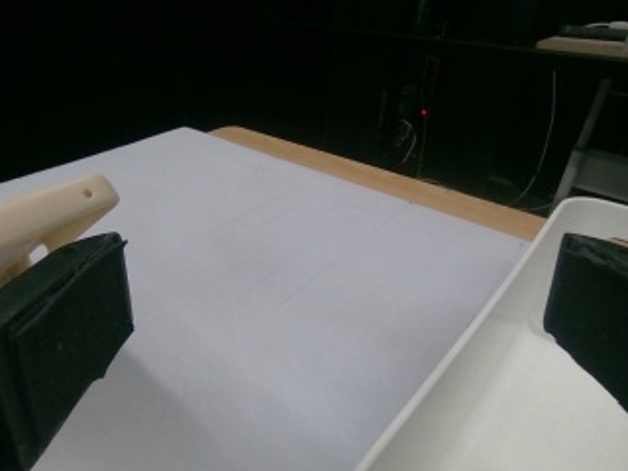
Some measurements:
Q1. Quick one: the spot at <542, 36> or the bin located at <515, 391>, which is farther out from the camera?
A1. the spot at <542, 36>

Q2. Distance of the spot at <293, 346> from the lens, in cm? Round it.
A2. 29 cm

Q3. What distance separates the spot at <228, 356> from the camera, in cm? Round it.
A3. 28 cm

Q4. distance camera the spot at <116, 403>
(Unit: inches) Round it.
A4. 10 in

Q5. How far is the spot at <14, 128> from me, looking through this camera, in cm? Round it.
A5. 102 cm

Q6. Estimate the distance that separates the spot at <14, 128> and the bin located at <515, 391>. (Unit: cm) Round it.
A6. 120 cm

